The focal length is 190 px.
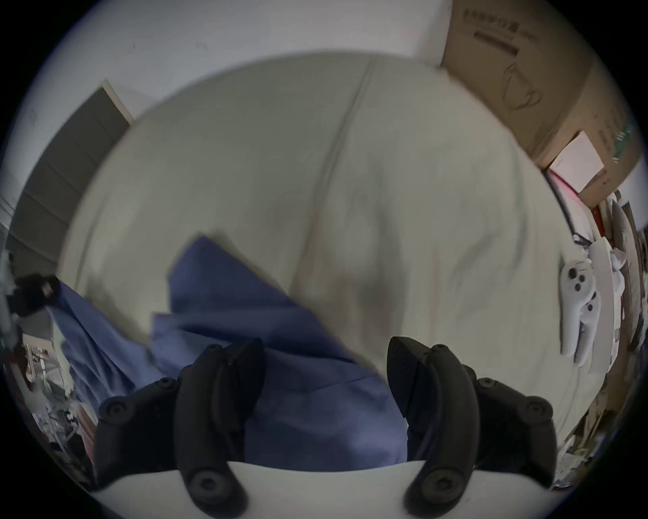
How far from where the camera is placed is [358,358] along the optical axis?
118 mm

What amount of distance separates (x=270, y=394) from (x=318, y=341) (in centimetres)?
5.4

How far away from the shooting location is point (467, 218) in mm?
148

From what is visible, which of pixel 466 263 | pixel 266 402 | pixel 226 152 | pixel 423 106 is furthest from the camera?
pixel 423 106

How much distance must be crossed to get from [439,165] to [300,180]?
0.503 ft

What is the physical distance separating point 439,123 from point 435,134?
0.134ft

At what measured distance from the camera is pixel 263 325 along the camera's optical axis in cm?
12.6

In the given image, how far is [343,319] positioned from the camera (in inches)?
5.01

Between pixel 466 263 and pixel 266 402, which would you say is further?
pixel 466 263

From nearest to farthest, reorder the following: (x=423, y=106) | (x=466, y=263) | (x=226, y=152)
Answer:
(x=466, y=263)
(x=226, y=152)
(x=423, y=106)

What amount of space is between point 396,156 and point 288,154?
0.117 metres

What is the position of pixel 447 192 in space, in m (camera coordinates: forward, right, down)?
(0.159, 0.124, -0.068)

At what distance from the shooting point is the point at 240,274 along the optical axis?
142 millimetres

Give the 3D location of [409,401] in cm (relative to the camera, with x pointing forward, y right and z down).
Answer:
(7.6, 4.4, 7.3)

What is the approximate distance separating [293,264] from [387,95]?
12.53 inches

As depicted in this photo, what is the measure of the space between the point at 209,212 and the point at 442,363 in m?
0.217

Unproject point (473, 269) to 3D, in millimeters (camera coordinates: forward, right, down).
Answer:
(132, 129, 8)

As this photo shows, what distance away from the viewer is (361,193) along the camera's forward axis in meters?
0.161

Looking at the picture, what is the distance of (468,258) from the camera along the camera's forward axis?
0.135 meters

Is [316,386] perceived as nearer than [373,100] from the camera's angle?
Yes

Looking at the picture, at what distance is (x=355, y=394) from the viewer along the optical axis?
10.9cm

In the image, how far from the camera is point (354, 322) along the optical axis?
4.97 inches

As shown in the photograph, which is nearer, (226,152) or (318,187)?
(318,187)
